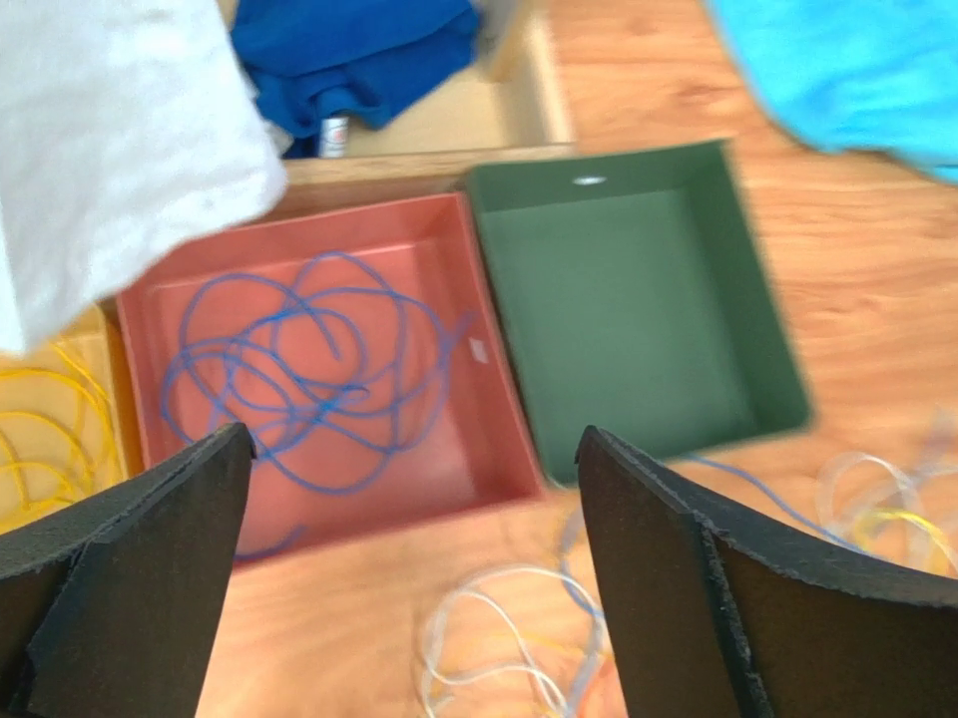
the empty green tray at (x=625, y=315) forward separation from the fingertips along the approach axis	23.6 centimeters
the white cloth at (x=54, y=151) depth from viewpoint	16.8 centimeters
the empty green tray at (x=625, y=315) side relative to gripper (left/right)	Right
